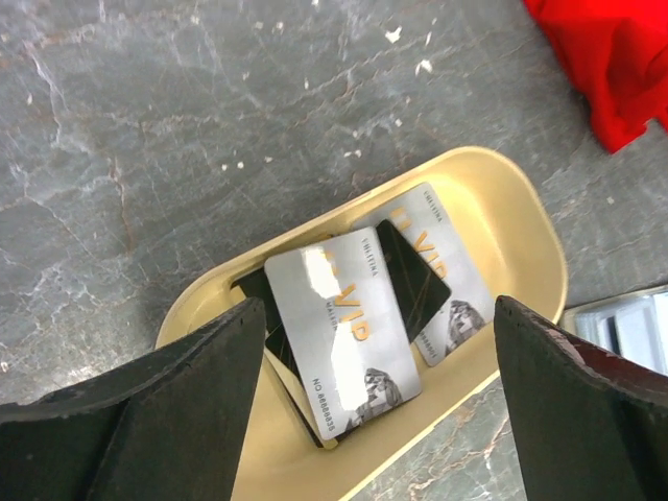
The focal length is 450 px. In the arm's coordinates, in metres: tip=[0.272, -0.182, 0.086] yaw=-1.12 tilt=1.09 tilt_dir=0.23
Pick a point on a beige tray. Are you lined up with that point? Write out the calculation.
Beige tray: at (289, 470)
Spot straight below the gripper: (325, 314)
Gap right in the picture ≈ -0.014 m
Gap up in the picture ≈ -0.068 m
Picture right, in the arm's axes = (cos(yaw), sin(yaw)) = (cos(-1.12), sin(-1.12)) = (0.436, -0.900)
Picture up, in the arm's axes = (-sin(yaw), cos(yaw)) = (0.900, 0.436)
Move = gap right × picture right + gap up × picture up = -0.014 × (0.436, -0.900) + (-0.068) × (0.900, 0.436) = (-0.067, -0.017) m
Goal = tip + move = (0.272, -0.182) + (-0.067, -0.017) = (0.205, -0.199) m
Length of the move = √((-0.067)² + (-0.017)²) = 0.069 m
Lined up (within 0.02 m)? 0.069 ≥ 0.02, so no
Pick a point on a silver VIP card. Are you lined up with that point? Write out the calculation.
Silver VIP card: at (329, 277)
Spot straight below the gripper: (325, 314)
Gap right in the picture ≈ 0.001 m
Gap up in the picture ≈ 0.017 m
Picture right, in the arm's axes = (cos(yaw), sin(yaw)) = (cos(-1.12), sin(-1.12)) = (0.436, -0.900)
Picture up, in the arm's axes = (-sin(yaw), cos(yaw)) = (0.900, 0.436)
Move = gap right × picture right + gap up × picture up = 0.001 × (0.436, -0.900) + 0.017 × (0.900, 0.436) = (0.016, 0.007) m
Goal = tip + move = (0.272, -0.182) + (0.016, 0.007) = (0.288, -0.175) m
Length of the move = √(0.016² + 0.007²) = 0.017 m
Lined up (within 0.02 m)? 0.017 < 0.02, so yes
